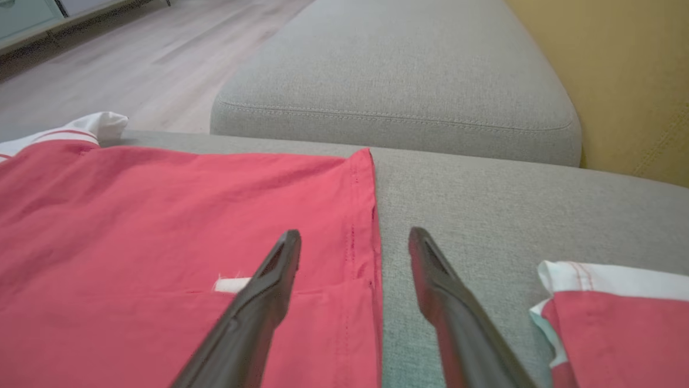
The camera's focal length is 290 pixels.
Identify the one closer to the camera: the spot at pixel (667, 210) or the yellow backrest @ (649, 67).
A. the yellow backrest @ (649, 67) B. the spot at pixel (667, 210)
-> B
how much behind the spot at pixel (357, 203) is the spot at pixel (445, 20)
A. 0.207 m B. 0.369 m C. 0.116 m D. 0.657 m
-> B
Camera distance of the spot at pixel (136, 34)?
A. 3.943 m B. 1.927 m
-> B
Now find how far the yellow backrest @ (649, 67) is from the spot at pixel (445, 20).
A. 0.355 m B. 0.167 m
-> A
Say which is more distant from the camera: the spot at pixel (570, 80) or the spot at pixel (497, 284).
A. the spot at pixel (570, 80) B. the spot at pixel (497, 284)
-> A
what is distance of the spot at pixel (132, 383) to the camera
A. 0.205 m B. 0.118 m C. 0.356 m D. 0.617 m
-> B
What's the 3D distance the spot at pixel (497, 284) to the spot at pixel (132, 383)?
A. 0.352 m B. 0.185 m C. 0.097 m D. 0.669 m
-> B
